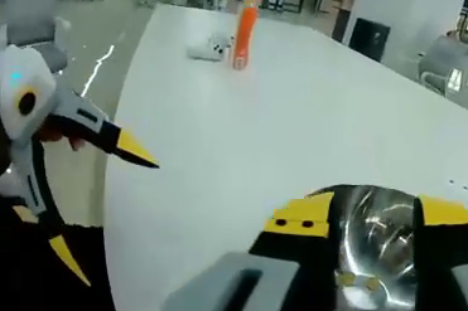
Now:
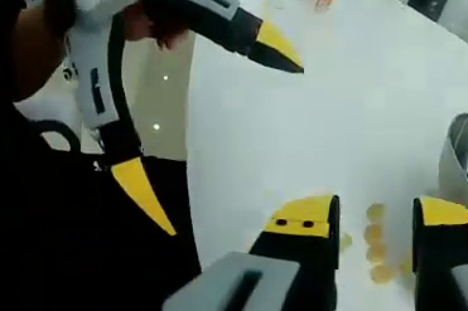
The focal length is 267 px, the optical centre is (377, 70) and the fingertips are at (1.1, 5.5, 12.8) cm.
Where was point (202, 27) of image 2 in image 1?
[85, 136]
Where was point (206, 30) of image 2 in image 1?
[88, 138]
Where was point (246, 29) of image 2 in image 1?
[110, 138]
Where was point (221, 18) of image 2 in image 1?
[92, 131]
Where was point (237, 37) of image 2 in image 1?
[106, 144]
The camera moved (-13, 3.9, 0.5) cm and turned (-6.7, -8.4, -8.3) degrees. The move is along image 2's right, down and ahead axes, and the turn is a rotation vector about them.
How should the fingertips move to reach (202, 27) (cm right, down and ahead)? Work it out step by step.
In image 1: (85, 136)
Lens distortion: too large to triangulate
Depth: about 16.0 cm
Right of the camera: about -12.6 cm
Down from the camera: about -3.1 cm
From the fingertips = (right, down, depth) - fingertips = (-12.6, -3.1, 16.0) - (1.1, 5.5, 12.8) = (-13.7, -8.6, 3.2) cm
Between the fingers? no
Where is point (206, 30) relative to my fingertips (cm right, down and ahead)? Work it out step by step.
In image 1: (88, 138)
Lens distortion: too large to triangulate
Depth: about 16.3 cm
Right of the camera: about -12.4 cm
Down from the camera: about -2.9 cm
From the fingertips = (right, down, depth) - fingertips = (-12.4, -2.9, 16.3) - (1.1, 5.5, 12.8) = (-13.5, -8.4, 3.5) cm
Between the fingers? no
